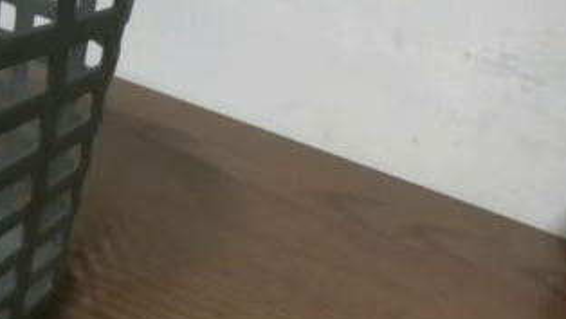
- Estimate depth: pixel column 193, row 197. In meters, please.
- Maybe 0.476 meters.
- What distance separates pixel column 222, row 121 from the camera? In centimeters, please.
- Approximately 62.1 centimeters.
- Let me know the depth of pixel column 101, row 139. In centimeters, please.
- Maybe 51.7 centimeters.
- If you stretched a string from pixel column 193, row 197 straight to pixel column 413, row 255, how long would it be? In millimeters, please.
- 189 millimeters
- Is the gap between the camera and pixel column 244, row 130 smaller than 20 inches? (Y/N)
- N
